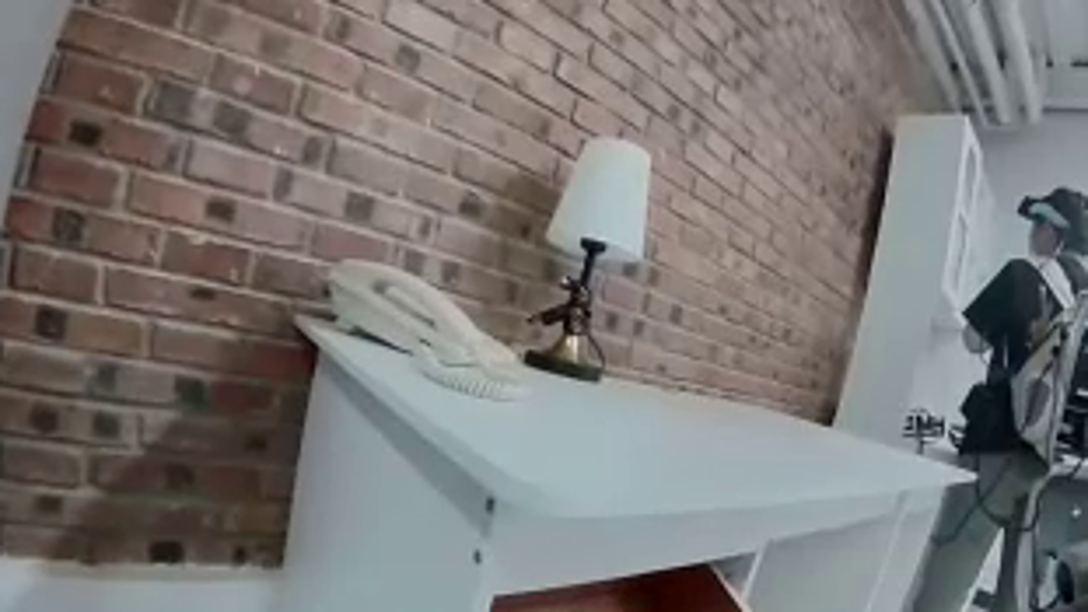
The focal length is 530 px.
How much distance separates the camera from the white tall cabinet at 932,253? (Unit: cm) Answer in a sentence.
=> The estimated depth of the white tall cabinet at 932,253 from the camera is 151.2 centimeters.
